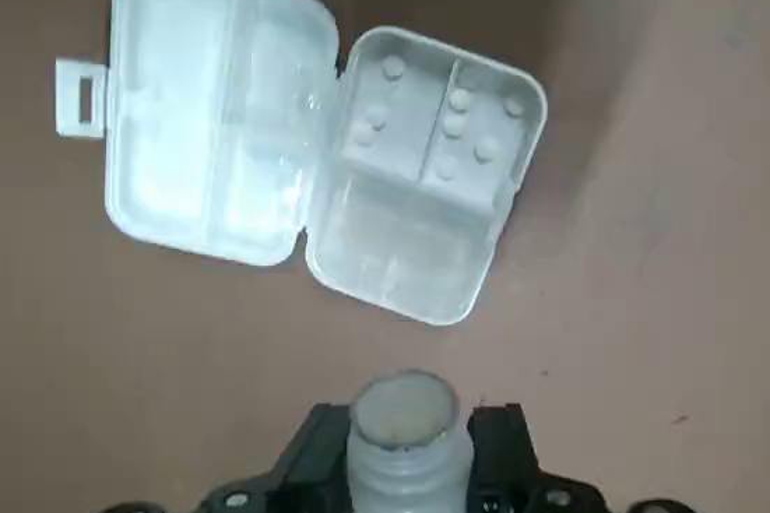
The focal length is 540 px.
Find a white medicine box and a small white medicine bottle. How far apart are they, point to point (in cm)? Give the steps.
White medicine box: pixel (415, 186), depth ≈ 21.2 cm
Small white medicine bottle: pixel (403, 471), depth ≈ 11.0 cm
Offset in the image plane ≈ 7.2 cm
Depth offset = 21.2 - 11.0 = 10.2 cm
Straight-line distance = √(offset in the image plane² + depth offset²) = √(7.2² + 10.2²) = 12.5 cm
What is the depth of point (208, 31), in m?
0.190
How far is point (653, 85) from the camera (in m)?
0.209
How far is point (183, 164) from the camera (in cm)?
21.3
